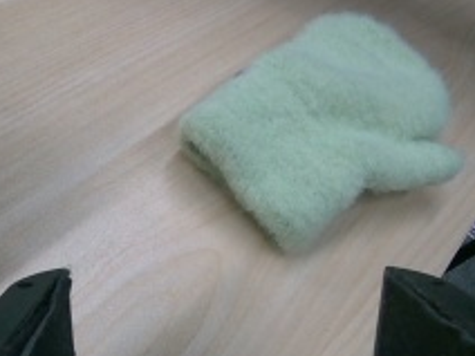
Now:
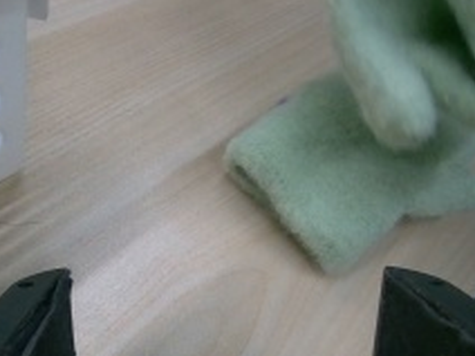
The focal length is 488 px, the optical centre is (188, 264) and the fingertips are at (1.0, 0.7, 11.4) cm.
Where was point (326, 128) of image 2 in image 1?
[282, 100]
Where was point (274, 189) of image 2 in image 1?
[227, 165]
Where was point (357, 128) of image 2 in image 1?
[315, 99]
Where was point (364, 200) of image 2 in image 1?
[322, 174]
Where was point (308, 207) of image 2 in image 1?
[263, 183]
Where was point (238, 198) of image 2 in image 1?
[193, 176]
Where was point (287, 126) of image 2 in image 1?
[242, 99]
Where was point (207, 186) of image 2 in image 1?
[159, 165]
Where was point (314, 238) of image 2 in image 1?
[270, 216]
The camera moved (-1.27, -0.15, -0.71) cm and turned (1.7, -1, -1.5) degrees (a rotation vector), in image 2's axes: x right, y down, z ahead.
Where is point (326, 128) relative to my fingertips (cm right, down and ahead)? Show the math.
In image 1: (282, 100)
Lens distortion: small
With the camera's turn undone = (282, 100) rotated by (-1.7, 1, 1.5) degrees = (294, 118)
Disparity in x = 294 − 326 = -32 px
Pixels from centre = 294 − 188 = 106 px
Depth = (focal length × move right − pixels from centre × move ahead) / disparity = (488 × (-1.27) − 106 × (-0.71)) / (-32) = (-619.76 − (-75.26)) / (-32) = -544.5 / (-32) = 17.0 cm
Right of the camera = (x − centre x) × depth / focal length = (326 − 188) × 17.0 / 488 = 4.8 cm
Down from the camera = (y − centre y) × depth / focal length = (128 − 264) × 17.0 / 488 = -4.7 cm
From the fingertips = (right, down, depth) − fingertips = (4.8, -4.7, 17.0) − (1.0, 0.7, 11.4) = (3.8, -5.4, 5.6) cm
Would the fingertips close on that exact spot? no
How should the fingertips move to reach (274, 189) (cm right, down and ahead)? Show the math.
In image 1: (227, 165)
Lens distortion: small
With the camera's turn undone = (227, 165) rotated by (-1.7, 1, 1.5) degrees = (238, 181)
Disparity in x = 238 − 274 = -36 px
Pixels from centre = 238 − 188 = 50 px
Depth = (focal length × move right − pixels from centre × move ahead) / disparity = (488 × (-1.27) − 50 × (-0.71)) / (-36) = (-619.76 − (-35.5)) / (-36) = -584.26 / (-36) = 16.2 cm
Right of the camera = (x − centre x) × depth / focal length = (274 − 188) × 16.2 / 488 = 2.9 cm
Down from the camera = (y − centre y) × depth / focal length = (189 − 264) × 16.2 / 488 = -2.5 cm
From the fingertips = (right, down, depth) − fingertips = (2.9, -2.5, 16.2) − (1.0, 0.7, 11.4) = (1.9, -3.2, 4.8) cm
Would the fingertips close on that exact spot? no
